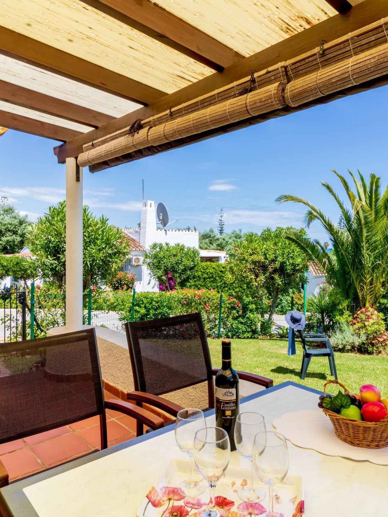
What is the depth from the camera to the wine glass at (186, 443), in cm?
100.0
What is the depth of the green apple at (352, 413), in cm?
111.4
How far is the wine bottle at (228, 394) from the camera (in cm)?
114.8
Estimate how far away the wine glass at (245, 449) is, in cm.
95.9
